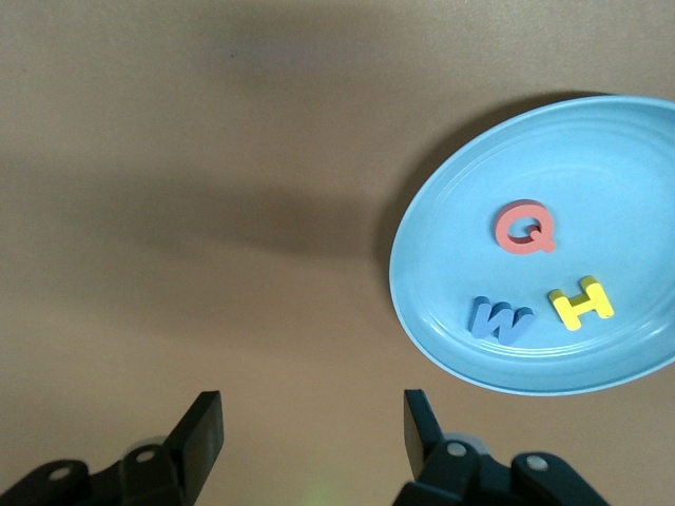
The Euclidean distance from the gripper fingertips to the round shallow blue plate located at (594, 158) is 7.6 in.
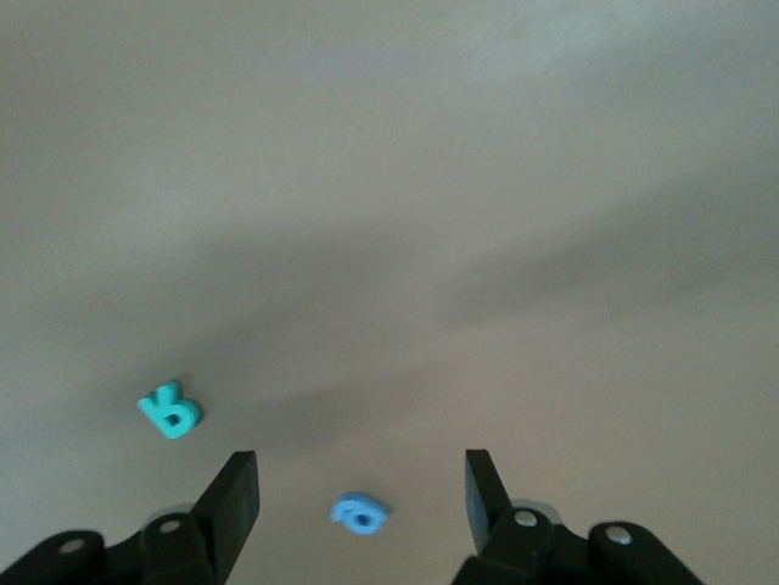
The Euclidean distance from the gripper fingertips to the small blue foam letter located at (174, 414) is 7.8 in.
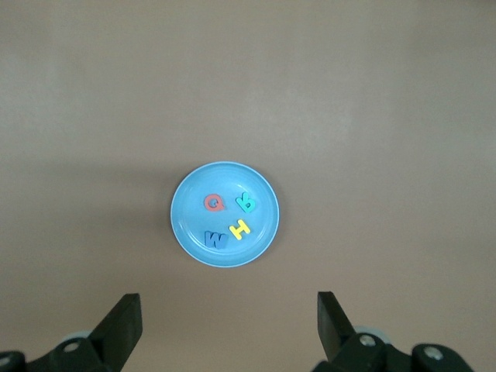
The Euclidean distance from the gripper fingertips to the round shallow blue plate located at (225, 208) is 15.8 in.
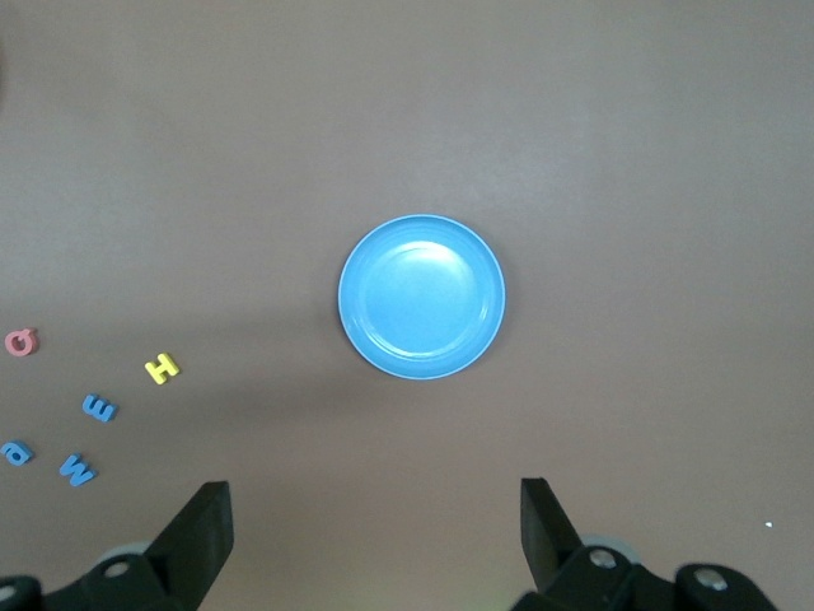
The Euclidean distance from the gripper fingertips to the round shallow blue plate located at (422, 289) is 17.6 in.
